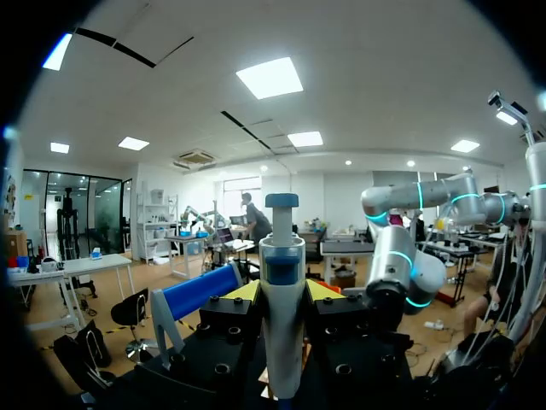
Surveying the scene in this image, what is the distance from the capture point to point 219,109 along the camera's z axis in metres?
2.138

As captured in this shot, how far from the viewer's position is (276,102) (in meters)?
2.091

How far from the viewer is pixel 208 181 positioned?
5.949 meters

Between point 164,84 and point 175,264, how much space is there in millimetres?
3627

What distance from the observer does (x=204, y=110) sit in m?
2.094

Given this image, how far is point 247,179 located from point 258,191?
59.1cm

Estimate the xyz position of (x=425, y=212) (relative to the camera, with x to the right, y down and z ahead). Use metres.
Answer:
(4.544, -0.057, 4.443)

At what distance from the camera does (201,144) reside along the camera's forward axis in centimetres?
327.1

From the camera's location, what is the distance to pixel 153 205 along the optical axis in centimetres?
378.6

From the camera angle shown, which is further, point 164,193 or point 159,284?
point 164,193

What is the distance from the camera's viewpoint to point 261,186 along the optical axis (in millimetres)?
5875

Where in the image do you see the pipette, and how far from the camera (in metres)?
(281, 283), 0.087 metres

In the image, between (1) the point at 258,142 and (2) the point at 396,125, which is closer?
(2) the point at 396,125

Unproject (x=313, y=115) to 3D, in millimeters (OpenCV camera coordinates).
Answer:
(479, -1495, 2445)

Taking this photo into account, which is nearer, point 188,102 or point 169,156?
point 188,102

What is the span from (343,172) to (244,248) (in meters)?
4.127

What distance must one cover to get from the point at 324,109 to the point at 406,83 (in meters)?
1.262

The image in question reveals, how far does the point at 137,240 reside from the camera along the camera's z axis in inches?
139.69
